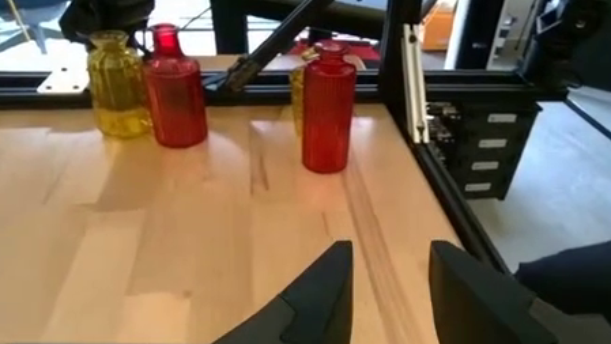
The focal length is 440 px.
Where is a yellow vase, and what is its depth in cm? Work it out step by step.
Position in the image: (119, 94)
Edge pixels: (109, 31), (125, 138)
Size in pixels = sqrt((125 - 109)^2 + (138 - 31)^2) = 108 px
True size: about 11.4 cm
Distance from the camera = focal length * true size / size in pixels = 440 * 11.4 / 108 = 46.4 cm
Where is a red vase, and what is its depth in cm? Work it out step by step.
Position in the image: (331, 74)
Edge pixels: (327, 172), (330, 41)
Size in pixels = sqrt((330 - 327)^2 + (172 - 41)^2) = 131 px
True size: about 13.5 cm
Distance from the camera = focal length * true size / size in pixels = 440 * 13.5 / 131 = 45.3 cm
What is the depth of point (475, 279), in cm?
8.2
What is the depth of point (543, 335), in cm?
6.1
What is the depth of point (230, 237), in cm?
39.1
